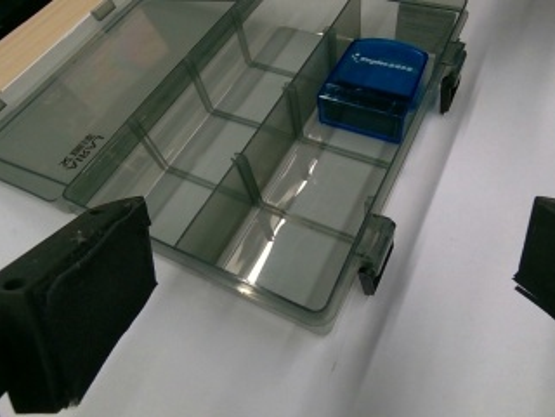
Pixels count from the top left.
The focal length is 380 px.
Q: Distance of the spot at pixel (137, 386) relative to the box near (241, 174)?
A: roughly 0.102 meters
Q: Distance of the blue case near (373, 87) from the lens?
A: roughly 0.202 meters
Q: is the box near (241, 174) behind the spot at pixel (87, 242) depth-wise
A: yes
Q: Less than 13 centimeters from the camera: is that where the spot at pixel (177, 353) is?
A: no
